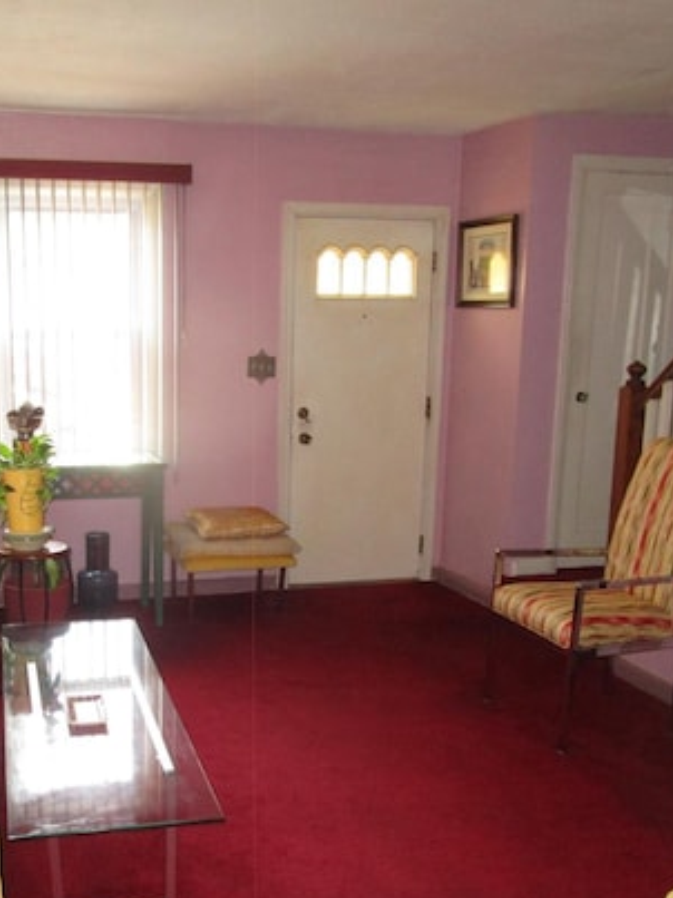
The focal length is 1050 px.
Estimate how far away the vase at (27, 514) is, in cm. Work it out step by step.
Edge pixels: (22, 468), (27, 550)
Physical size ≈ 35.3 cm
Size in the image = √((27 − 22)² + (550 − 468)²) = 82 px
Distance from the camera = focal length × physical size ÷ size in the image = 1050 × 35.3 ÷ 82 = 452.0 cm
